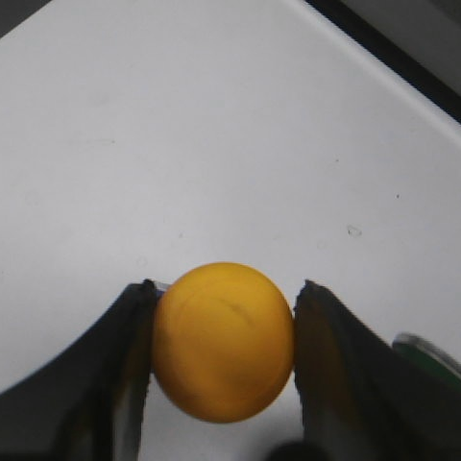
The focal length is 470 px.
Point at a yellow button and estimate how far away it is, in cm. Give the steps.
Location: (223, 321)
Edges: (219, 422), (227, 263)
Apparent span = sqrt((227 - 219)**2 + (422 - 263)**2) = 159 px
Real span ~ 3.9 cm
Depth = focal length * real span / apparent span = 470 * 3.9 / 159 = 11.5 cm
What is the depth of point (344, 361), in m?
0.089
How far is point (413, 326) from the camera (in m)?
0.273
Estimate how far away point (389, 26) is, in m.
0.315
